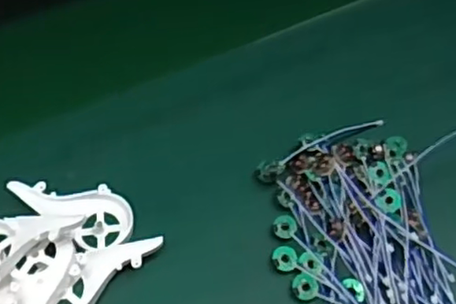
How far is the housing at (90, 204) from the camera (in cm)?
45.5
